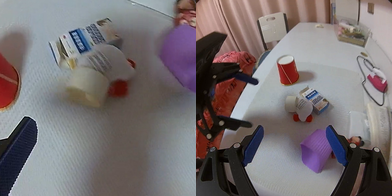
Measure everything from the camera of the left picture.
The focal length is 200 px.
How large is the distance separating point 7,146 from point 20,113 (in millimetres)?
138

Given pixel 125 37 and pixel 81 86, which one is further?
pixel 125 37

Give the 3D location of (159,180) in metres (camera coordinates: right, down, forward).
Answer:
(0.062, 0.089, 0.194)

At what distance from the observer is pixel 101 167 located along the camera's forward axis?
200 millimetres

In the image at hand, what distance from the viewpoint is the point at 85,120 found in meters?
0.218

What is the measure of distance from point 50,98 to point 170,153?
0.478 feet

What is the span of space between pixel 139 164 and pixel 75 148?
0.068 metres

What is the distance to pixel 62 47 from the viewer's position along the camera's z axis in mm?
221

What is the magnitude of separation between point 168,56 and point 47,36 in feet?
0.521

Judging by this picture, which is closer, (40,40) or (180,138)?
(180,138)

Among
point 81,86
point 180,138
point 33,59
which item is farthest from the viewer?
point 33,59

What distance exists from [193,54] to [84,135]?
0.142 metres

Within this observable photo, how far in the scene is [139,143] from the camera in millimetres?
209

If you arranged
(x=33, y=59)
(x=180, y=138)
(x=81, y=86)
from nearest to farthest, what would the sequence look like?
(x=81, y=86) < (x=180, y=138) < (x=33, y=59)

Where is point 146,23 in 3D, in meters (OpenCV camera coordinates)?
(0.069, -0.106, 0.268)

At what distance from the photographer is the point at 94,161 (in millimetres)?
202

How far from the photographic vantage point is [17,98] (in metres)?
0.224

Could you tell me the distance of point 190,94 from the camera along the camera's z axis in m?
0.230

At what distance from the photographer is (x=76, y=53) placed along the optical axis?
8.53 inches

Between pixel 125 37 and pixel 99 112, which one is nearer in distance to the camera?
pixel 99 112

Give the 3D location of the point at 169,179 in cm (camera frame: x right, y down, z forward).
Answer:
(7.3, 9.0, 19.4)

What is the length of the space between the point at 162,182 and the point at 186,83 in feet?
0.371

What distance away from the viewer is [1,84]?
193 millimetres
